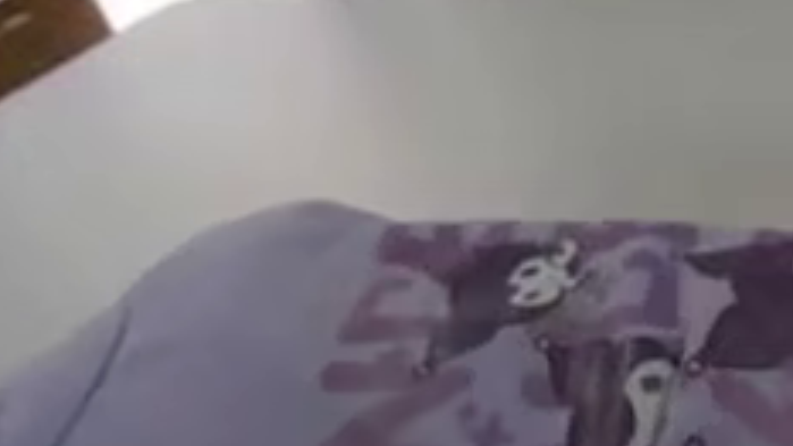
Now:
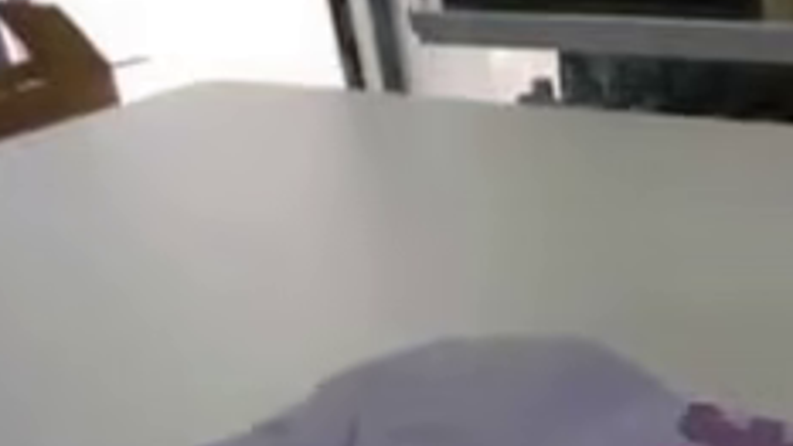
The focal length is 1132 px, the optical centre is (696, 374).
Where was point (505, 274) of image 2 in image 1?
[510, 158]
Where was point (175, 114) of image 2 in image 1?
[164, 40]
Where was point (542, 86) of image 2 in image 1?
out of view
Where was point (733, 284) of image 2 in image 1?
[738, 130]
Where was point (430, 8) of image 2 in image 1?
out of view
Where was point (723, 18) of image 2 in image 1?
out of view
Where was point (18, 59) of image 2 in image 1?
out of view
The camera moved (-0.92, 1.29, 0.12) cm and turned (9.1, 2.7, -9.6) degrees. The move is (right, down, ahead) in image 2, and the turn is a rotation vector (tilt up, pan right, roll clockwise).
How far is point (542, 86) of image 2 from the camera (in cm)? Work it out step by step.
Match in image 1: out of view, so can't triangulate
Depth ≈ 151.4 cm
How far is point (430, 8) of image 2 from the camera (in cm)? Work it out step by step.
Match in image 1: out of view, so can't triangulate
Depth ≈ 132.9 cm
